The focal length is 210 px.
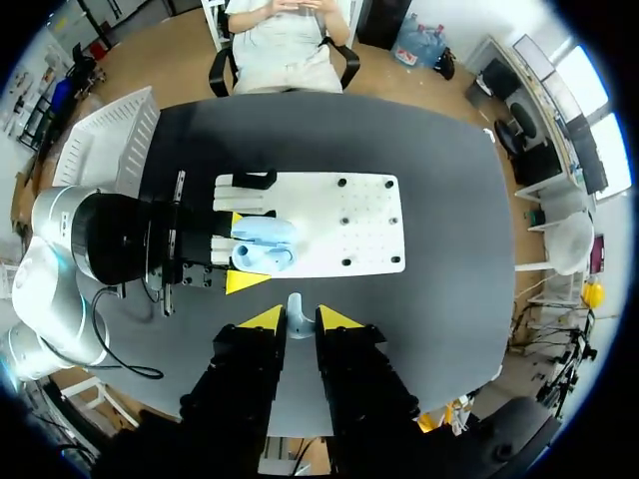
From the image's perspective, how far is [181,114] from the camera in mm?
332

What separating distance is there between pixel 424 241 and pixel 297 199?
22.6 cm

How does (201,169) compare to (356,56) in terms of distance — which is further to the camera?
(356,56)

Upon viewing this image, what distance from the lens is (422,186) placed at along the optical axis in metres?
0.338

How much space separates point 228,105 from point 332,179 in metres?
0.258

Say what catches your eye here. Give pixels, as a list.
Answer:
- white earbud [296,305]

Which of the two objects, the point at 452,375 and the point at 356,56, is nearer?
the point at 452,375

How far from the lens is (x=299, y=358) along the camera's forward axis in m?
0.286

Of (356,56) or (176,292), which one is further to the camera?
(356,56)

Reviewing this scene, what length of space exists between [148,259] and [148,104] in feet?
1.162

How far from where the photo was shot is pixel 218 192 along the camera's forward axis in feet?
1.003

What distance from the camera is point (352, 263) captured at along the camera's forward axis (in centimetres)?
30.4

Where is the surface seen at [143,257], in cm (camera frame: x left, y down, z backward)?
(14.3, 2.2, -14.2)

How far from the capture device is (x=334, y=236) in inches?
12.13

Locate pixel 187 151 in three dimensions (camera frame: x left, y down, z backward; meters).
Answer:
(0.221, -0.150, -0.321)

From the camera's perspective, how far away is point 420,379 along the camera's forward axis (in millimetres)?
289

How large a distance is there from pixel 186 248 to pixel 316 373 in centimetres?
28.7

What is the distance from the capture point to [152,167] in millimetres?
313
